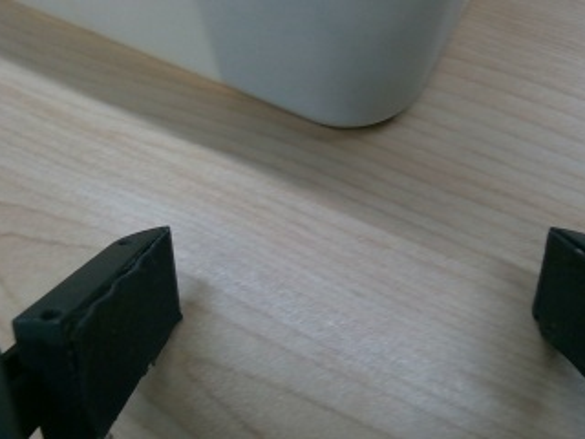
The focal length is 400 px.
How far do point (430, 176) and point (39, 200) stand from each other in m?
0.113

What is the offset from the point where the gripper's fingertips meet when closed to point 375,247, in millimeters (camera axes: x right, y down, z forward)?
(5, 1, -7)

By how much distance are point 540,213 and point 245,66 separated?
0.092 metres

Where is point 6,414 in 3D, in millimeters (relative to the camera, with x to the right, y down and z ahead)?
(-35, 24, 51)

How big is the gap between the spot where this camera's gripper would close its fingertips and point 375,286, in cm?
1.6

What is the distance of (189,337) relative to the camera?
97 millimetres

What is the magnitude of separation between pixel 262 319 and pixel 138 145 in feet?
0.223

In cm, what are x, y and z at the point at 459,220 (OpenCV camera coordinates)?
(4.6, 0.0, 10.6)

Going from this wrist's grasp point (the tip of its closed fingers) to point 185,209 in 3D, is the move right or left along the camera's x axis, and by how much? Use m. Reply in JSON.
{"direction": "left", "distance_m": 0.047}

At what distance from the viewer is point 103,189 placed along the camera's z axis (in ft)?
0.390

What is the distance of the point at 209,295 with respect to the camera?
0.335 ft

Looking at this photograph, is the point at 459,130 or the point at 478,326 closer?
the point at 478,326

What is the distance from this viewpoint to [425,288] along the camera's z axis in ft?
0.324

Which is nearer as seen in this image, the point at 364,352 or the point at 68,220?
the point at 364,352

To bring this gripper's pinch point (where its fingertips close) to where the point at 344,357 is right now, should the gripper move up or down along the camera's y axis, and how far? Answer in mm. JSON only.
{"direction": "down", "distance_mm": 26}

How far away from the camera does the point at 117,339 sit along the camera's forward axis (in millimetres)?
68

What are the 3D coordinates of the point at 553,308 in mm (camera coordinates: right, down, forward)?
(53, 18, 77)

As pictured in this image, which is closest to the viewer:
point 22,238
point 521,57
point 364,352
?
point 364,352

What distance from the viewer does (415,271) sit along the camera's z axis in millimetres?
101

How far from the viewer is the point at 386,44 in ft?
0.289

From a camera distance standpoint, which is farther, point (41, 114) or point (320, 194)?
point (41, 114)

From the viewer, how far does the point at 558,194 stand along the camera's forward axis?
0.108 m

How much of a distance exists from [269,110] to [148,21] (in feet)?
0.140

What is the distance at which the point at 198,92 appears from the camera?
13.5 centimetres

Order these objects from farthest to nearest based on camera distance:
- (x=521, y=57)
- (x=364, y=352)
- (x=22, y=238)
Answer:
1. (x=521, y=57)
2. (x=22, y=238)
3. (x=364, y=352)

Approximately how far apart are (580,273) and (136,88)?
136 mm

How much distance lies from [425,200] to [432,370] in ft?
0.150
